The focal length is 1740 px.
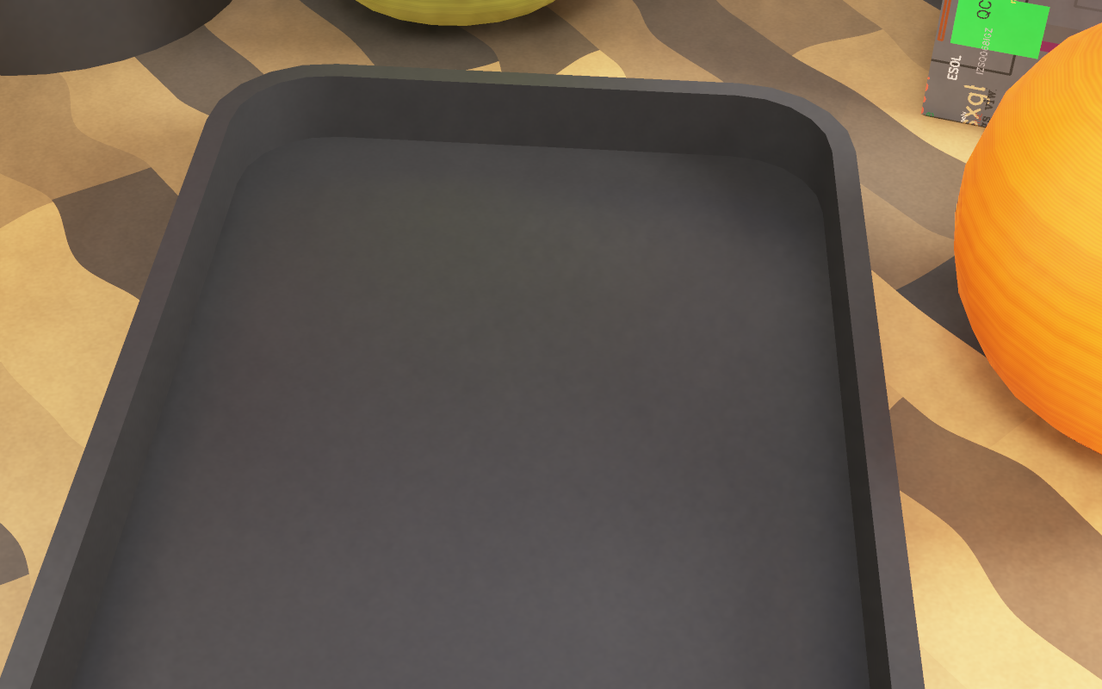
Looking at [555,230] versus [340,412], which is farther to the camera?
[555,230]

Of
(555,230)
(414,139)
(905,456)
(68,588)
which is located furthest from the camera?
(414,139)

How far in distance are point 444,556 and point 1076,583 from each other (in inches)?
3.66

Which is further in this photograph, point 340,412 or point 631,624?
point 340,412

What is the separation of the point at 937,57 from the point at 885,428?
0.110 m

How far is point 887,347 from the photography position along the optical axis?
0.967 feet

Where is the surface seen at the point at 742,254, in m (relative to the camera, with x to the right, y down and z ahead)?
(0.034, -0.016, 0.308)

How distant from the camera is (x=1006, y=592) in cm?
25.4

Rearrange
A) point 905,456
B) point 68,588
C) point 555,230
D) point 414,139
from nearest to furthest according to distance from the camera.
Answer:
point 68,588, point 905,456, point 555,230, point 414,139

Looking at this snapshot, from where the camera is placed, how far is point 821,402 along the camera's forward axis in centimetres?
28.0

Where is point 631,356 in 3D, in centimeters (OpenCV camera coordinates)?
(1.3, 0.2, 28.7)

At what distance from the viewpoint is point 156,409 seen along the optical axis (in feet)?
0.891

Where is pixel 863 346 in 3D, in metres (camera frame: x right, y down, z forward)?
(0.048, 0.000, 0.269)

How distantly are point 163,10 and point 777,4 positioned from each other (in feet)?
0.431

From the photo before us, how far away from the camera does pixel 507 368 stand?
0.284m

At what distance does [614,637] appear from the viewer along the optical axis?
0.796ft

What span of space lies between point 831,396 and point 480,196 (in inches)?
3.09

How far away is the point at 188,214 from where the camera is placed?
0.955 feet

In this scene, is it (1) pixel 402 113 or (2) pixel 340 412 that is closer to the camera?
(2) pixel 340 412

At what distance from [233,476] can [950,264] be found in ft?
0.438

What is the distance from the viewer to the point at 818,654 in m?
0.241

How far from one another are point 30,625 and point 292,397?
65mm

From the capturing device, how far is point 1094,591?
0.255 metres
